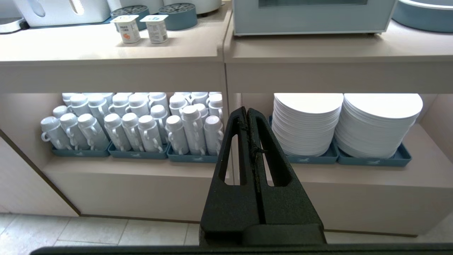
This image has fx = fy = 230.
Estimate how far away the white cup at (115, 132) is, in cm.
95.5
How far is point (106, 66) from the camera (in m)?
0.591
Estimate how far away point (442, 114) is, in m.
0.917
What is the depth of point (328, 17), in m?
0.555
